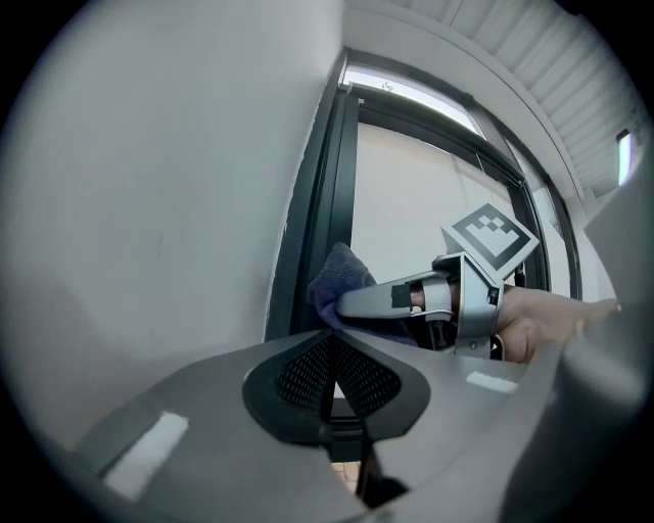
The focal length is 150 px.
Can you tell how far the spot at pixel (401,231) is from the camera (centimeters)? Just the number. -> 32.4
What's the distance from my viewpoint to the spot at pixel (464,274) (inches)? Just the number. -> 3.5
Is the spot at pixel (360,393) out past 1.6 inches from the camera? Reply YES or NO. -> YES
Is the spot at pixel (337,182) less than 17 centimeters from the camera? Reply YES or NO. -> NO
